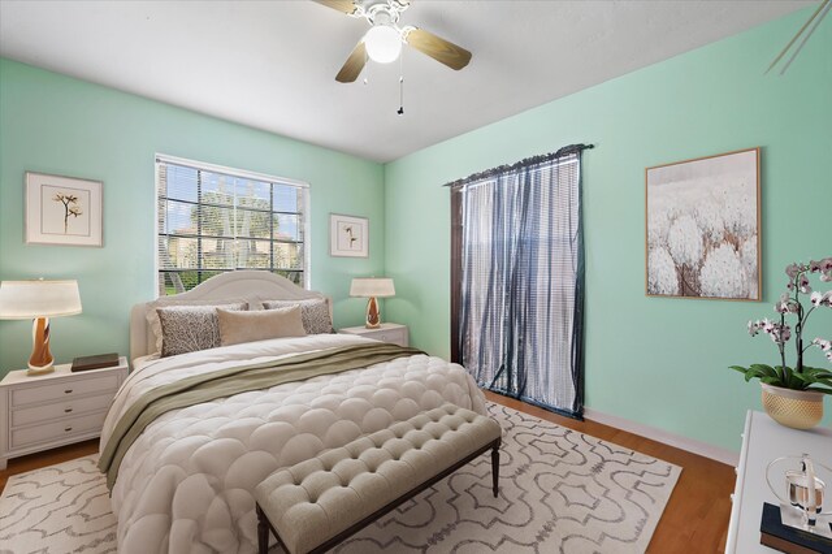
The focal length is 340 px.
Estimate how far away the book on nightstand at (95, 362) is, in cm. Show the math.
Endpoints: (71, 365), (119, 359)
True size ≈ 36.1 cm
Size in pixels = sqrt((119 - 71)^2 + (365 - 359)^2) = 48 px
Depth = focal length * true size / size in pixels = 340 * 36.1 / 48 = 255.7 cm
